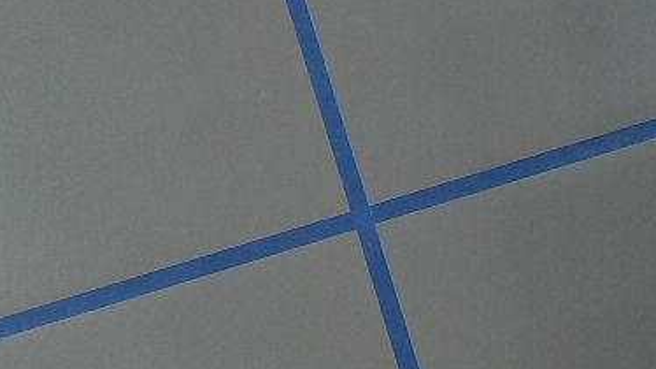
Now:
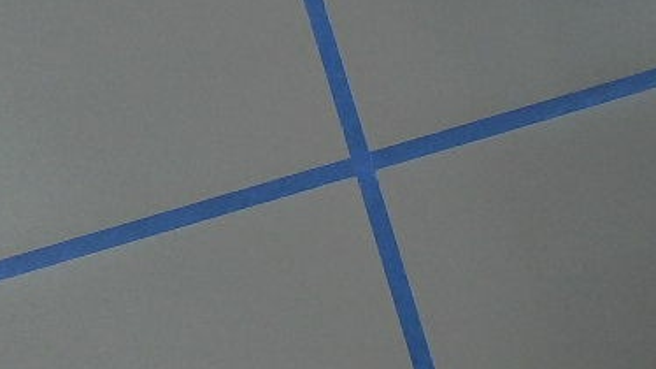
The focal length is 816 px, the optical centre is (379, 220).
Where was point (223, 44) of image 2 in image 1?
[224, 101]
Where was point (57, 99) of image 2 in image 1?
[61, 156]
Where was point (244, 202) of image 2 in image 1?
[246, 257]
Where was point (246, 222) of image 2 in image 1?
[248, 276]
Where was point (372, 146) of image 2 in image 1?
[371, 200]
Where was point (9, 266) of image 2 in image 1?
[15, 321]
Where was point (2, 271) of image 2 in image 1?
[8, 327]
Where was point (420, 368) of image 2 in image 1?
out of view
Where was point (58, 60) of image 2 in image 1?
[63, 118]
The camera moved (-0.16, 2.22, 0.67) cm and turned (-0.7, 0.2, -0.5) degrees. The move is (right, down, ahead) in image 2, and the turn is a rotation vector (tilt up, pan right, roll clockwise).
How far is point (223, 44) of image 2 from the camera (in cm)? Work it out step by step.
Match in image 1: (224, 101)
Lens distortion: small
With the camera's turn undone = (224, 101) rotated by (0.7, -0.2, 0.5) degrees = (222, 89)
Shift in y = 89 - 44 = 45 px
Pixels from centre = 89 - 220 = -131 px
Depth = (focal length × move down - pixels from centre × move ahead) / shift = (816 × 2.22 - (-131) × 0.67) / 45 = (1811.52 - (-87.77)) / 45 = 1899.29 / 45 = 42.2 cm
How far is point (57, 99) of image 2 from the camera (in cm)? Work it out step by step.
Match in image 1: (61, 156)
Lens distortion: small
With the camera's turn undone = (61, 156) rotated by (0.7, -0.2, 0.5) degrees = (58, 143)
Shift in y = 143 - 99 = 44 px
Pixels from centre = 143 - 220 = -77 px
Depth = (focal length × move down - pixels from centre × move ahead) / shift = (816 × 2.22 - (-77) × 0.67) / 44 = (1811.52 - (-51.59)) / 44 = 1863.11 / 44 = 42.3 cm
